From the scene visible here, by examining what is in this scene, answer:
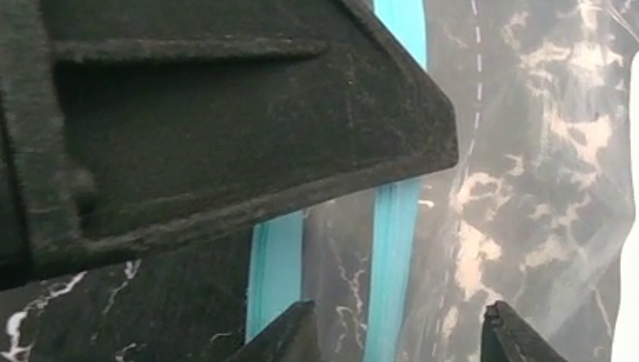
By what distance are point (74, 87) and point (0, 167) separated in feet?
0.07

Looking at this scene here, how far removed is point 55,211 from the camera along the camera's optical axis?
8.0 centimetres

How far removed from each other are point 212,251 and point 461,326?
0.10 meters

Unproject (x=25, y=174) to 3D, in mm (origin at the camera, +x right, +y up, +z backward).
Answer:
(-30, 1, -78)

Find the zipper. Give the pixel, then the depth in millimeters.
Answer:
[386,236], 138 millimeters

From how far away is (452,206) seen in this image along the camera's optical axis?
283 millimetres

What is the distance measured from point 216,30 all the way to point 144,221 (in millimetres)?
28

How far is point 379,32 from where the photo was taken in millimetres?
120

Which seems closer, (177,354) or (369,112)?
(369,112)

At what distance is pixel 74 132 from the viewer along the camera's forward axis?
95 millimetres

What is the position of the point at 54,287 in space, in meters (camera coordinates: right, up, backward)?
(-0.103, -0.042, -0.296)

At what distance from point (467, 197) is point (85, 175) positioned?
21.1cm

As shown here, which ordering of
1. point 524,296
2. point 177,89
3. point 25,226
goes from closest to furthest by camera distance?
point 25,226 → point 177,89 → point 524,296

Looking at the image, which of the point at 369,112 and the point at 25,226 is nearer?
the point at 25,226

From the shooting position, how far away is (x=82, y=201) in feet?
0.29

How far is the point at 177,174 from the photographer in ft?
0.34

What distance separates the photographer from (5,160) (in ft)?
0.26

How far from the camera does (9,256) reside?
0.258ft
